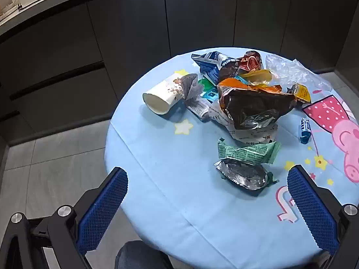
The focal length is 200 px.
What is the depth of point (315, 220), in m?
0.071
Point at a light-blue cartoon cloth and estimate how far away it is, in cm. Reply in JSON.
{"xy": [162, 189], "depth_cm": 29.4}
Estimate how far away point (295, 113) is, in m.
0.406
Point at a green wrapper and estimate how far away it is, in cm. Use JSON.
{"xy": [247, 153], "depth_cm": 27.7}
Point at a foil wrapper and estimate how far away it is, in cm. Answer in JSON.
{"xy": [244, 176], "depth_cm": 29.2}
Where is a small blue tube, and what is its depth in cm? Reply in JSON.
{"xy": [305, 130], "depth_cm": 35.0}
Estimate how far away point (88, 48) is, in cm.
76.5
